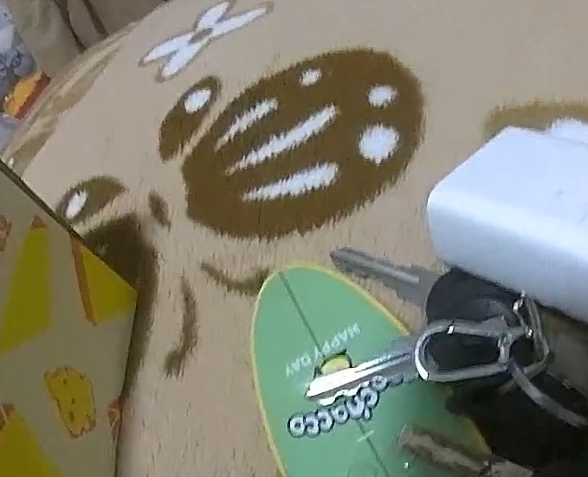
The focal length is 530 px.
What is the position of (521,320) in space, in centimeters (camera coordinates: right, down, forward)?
(6.2, 2.1, 13.6)

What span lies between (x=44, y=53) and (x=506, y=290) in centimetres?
115.9

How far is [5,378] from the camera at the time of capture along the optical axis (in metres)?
0.150

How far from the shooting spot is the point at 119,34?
547 millimetres

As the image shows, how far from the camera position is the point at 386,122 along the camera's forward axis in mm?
217

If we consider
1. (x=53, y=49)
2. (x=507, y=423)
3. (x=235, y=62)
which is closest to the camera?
(x=507, y=423)

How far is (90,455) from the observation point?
17.4cm

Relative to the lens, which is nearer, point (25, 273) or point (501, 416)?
point (501, 416)

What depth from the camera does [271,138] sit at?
0.797ft

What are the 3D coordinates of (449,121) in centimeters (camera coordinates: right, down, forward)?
(5.9, -4.8, 20.2)

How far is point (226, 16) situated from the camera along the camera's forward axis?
37.1cm

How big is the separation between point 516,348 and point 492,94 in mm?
115

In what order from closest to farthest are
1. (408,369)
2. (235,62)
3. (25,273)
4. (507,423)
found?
(507,423), (408,369), (25,273), (235,62)

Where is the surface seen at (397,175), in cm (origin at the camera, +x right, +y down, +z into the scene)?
(3.7, -2.4, 19.7)

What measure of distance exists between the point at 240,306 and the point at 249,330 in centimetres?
1.2

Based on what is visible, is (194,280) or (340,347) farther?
(194,280)

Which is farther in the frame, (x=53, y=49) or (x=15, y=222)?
(x=53, y=49)

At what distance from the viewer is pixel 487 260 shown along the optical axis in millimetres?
141

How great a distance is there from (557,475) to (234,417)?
0.106 meters

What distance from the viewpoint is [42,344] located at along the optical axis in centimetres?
17.1

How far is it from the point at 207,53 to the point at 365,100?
153 mm

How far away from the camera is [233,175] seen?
241 mm
